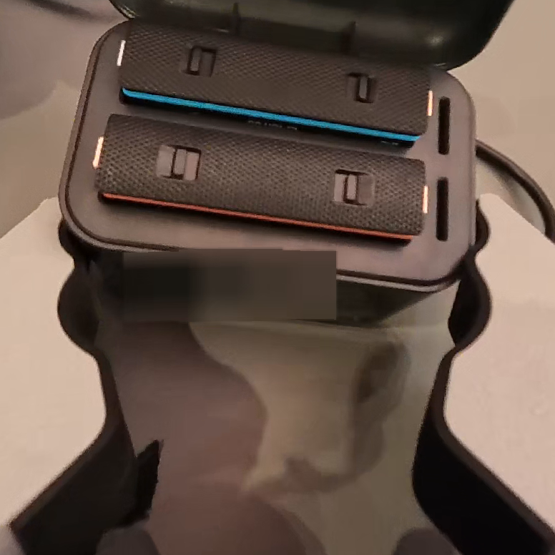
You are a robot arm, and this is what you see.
Depth reading at the spot at (338, 160), in cm? Roughly is fine. 10
Let me know the depth of the spot at (63, 21). (Unit: cm) Roughly is fine. 16
Work out how far the spot at (467, 378) is from the camera's viewpoint. (Unit: cm) Roughly is fine. 8
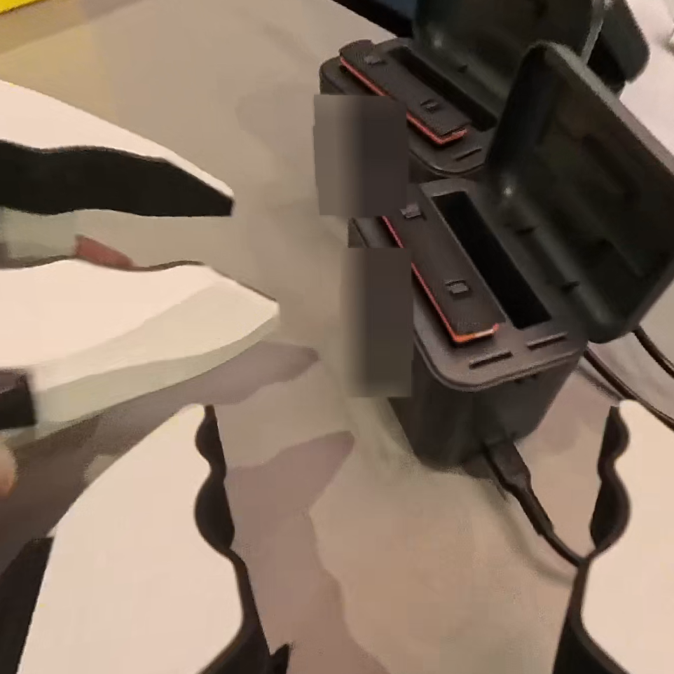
Depth reading at the spot at (432, 232), in cm? Roughly is fine. 16
Let me know the depth of the spot at (80, 120). (Unit: cm) Roughly is fine. 14
Work out how far the spot at (487, 449) is from the camera's viewpoint. (Unit: cm) Roughly is fine. 17
